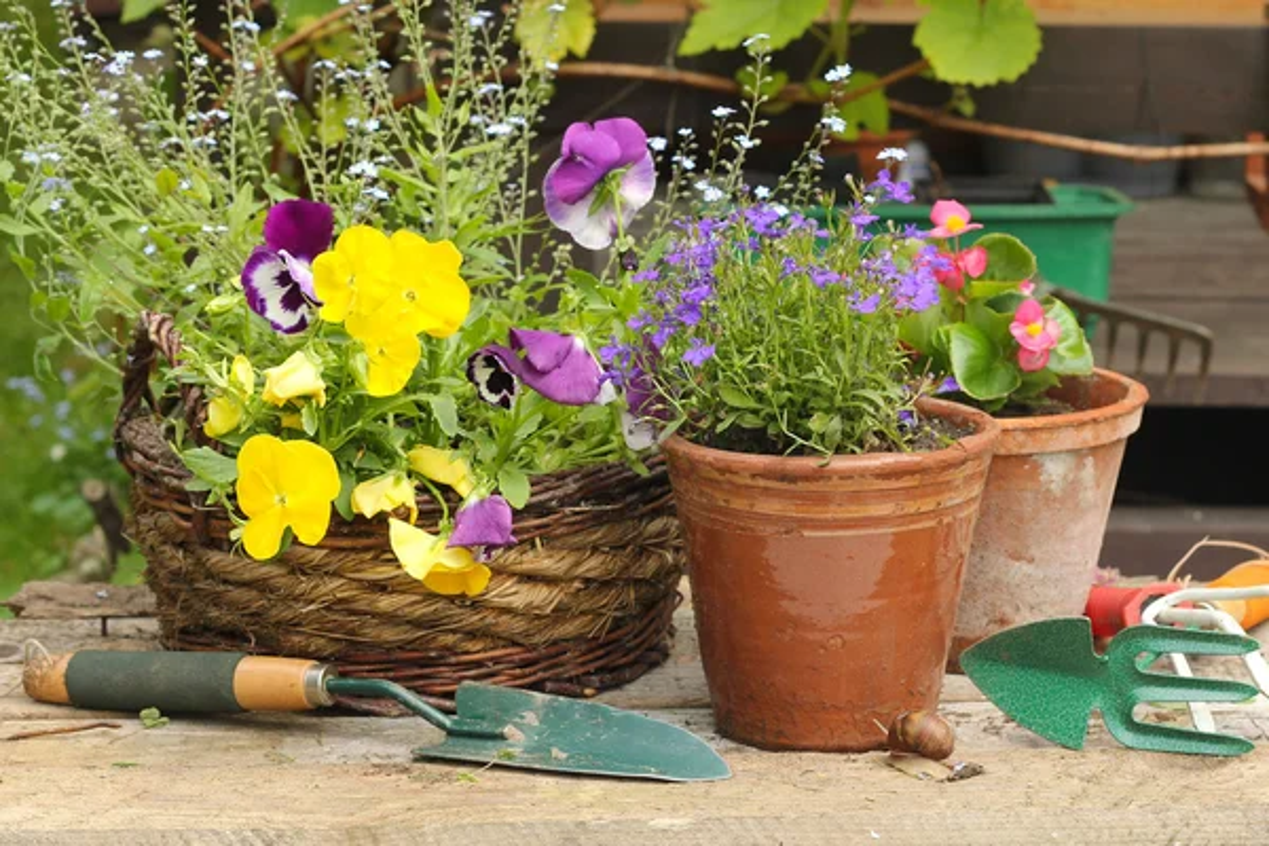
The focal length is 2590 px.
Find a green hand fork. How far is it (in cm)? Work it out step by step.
Position in the image: (1102, 684)
Edge pixels: (961, 665), (1253, 696)
Size in pixels = sqrt((1253 - 961)^2 + (696 - 665)^2) = 294 px
True size ≈ 12.9 cm
Distance = focal length * true size / size in pixels = 2590 * 12.9 / 294 = 113.6 cm
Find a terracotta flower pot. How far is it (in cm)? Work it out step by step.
Position in the image: (825, 582)
Edge pixels: (737, 739), (935, 400)
Size in pixels = sqrt((935 - 737)^2 + (739 - 400)^2) = 393 px
True size ≈ 16.8 cm
Distance = focal length * true size / size in pixels = 2590 * 16.8 / 393 = 110.7 cm
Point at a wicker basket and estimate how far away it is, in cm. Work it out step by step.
Position in the image: (377, 608)
Edge pixels: (136, 523), (669, 620)
Size in pixels = sqrt((669 - 136)^2 + (620 - 523)^2) = 542 px
True size ≈ 24.4 cm
Distance = focal length * true size / size in pixels = 2590 * 24.4 / 542 = 116.6 cm
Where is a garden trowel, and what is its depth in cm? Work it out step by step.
Position in the image: (316, 684)
Edge pixels: (30, 665), (722, 760)
Size in pixels = sqrt((722 - 30)^2 + (760 - 665)^2) = 698 px
True size ≈ 30.4 cm
Distance = focal length * true size / size in pixels = 2590 * 30.4 / 698 = 112.8 cm
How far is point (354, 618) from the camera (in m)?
1.150
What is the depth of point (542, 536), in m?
1.146
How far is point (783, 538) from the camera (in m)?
1.093
